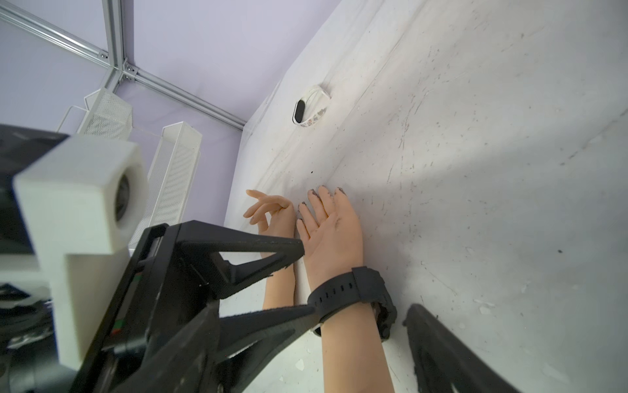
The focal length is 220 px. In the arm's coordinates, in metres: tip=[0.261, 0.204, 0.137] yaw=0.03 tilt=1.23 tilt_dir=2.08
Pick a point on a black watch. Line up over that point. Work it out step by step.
Black watch: pixel (358, 285)
Going straight down, the gripper lands at: (448, 324)
Gap right in the picture: about -0.049 m
Gap up in the picture: about 0.027 m
Picture right, in the arm's axes = (cos(yaw), sin(yaw)) = (cos(0.03), sin(0.03)) = (1.000, 0.030)
Picture up, in the arm's axes = (-sin(yaw), cos(yaw)) = (-0.030, 1.000)
Move = gap right * picture right + gap up * picture up = -0.049 * (1.000, 0.030) + 0.027 * (-0.030, 1.000) = (-0.050, 0.026) m
New position = tip + move = (0.261, 0.204) + (-0.050, 0.026) = (0.211, 0.230) m
Length of the move = sqrt((-0.050)^2 + 0.026^2) = 0.056 m
Already lined up (within 0.02 m)? 0.056 >= 0.02, so no
